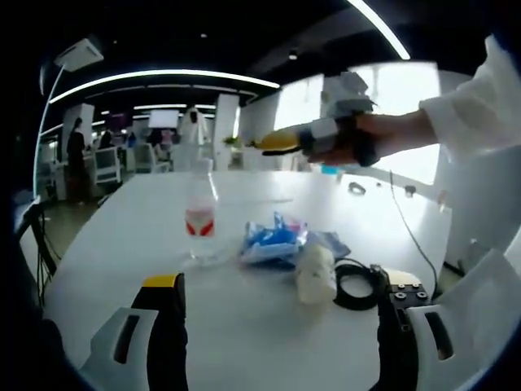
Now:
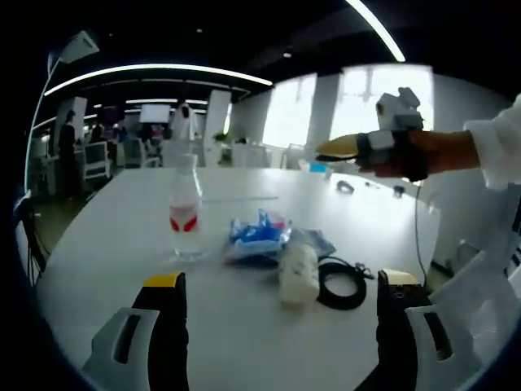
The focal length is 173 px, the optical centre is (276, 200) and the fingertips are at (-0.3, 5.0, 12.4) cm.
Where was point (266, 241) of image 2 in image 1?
[283, 244]
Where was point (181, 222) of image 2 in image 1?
[197, 226]
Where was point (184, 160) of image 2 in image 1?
[200, 164]
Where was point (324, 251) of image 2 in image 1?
[339, 253]
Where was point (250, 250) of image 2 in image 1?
[267, 253]
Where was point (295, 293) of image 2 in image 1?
[313, 295]
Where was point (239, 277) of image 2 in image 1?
[256, 280]
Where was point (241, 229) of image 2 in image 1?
[257, 232]
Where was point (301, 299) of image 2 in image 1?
[319, 301]
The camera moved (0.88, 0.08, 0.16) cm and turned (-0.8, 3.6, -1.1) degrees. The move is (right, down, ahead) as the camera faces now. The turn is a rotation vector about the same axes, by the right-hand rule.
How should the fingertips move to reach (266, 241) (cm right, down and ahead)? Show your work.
Match in image 1: (283, 244)
Lens distortion: small
Corrected for the turn = (283, 244) rotated by (0.8, -3.6, 1.1) degrees = (271, 241)
Parallax in x = 271 - 266 = 5 px, too small to triangulate
Depth: about 24.7 cm
Right of the camera: about -1.5 cm
Down from the camera: about 6.0 cm
Offset = (right, down, depth) - fingertips = (-1.5, 6.0, 24.7) - (-0.3, 5.0, 12.4) = (-1.2, 1.0, 12.3) cm
Between the fingers? no
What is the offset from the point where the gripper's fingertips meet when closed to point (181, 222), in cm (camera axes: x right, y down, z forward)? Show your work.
Match in image 1: (197, 226)
Lens distortion: too large to triangulate
Depth: about 22.8 cm
Right of the camera: about -14.2 cm
Down from the camera: about 3.4 cm
Offset = (right, down, depth) - fingertips = (-14.2, 3.4, 22.8) - (-0.3, 5.0, 12.4) = (-13.9, -1.6, 10.4) cm
Between the fingers? no
